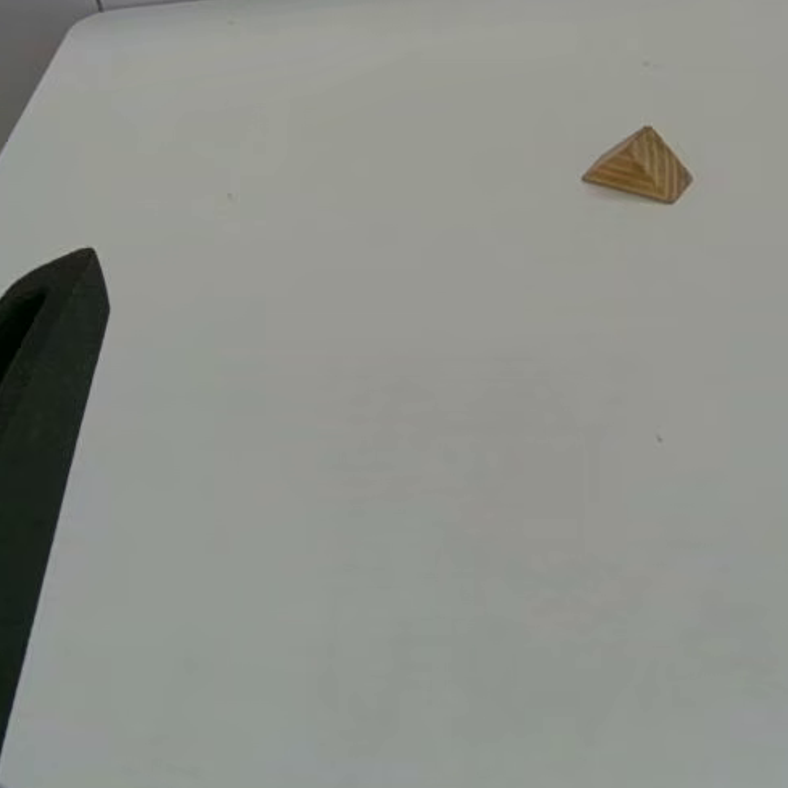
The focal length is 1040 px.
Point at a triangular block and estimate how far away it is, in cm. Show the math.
Location: (638, 166)
Opposite edges: (613, 148), (667, 203)
Span in pixels = √((667 − 613)² + (203 − 148)²) = 77 px
Physical span ≈ 3.8 cm
Depth = focal length × physical span ÷ span in pixels = 1040 × 3.8 ÷ 77 = 51.3 cm
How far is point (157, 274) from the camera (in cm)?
48.0
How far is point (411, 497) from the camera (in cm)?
37.0
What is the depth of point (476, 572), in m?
0.344
